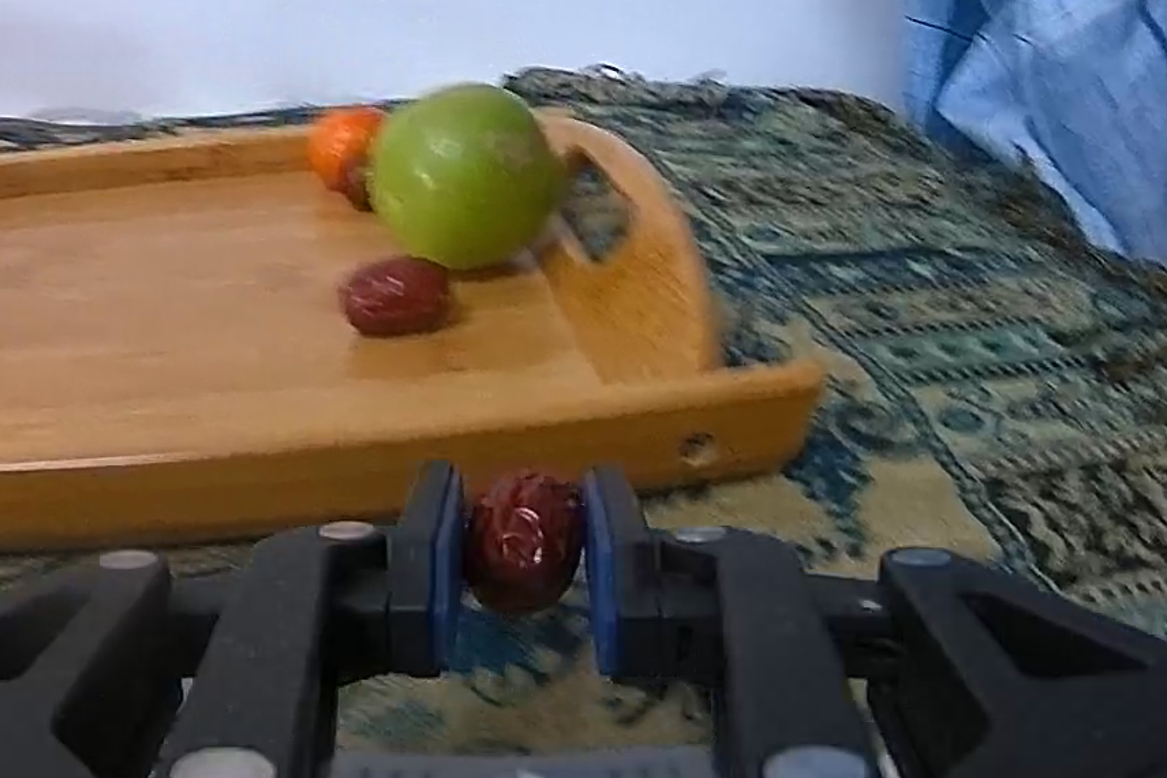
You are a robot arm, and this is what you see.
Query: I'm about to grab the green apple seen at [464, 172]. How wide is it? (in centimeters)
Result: 5.6 centimeters.
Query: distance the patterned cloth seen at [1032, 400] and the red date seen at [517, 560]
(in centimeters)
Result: 21.1 centimeters.
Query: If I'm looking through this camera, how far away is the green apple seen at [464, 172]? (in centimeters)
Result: 30.1 centimeters.
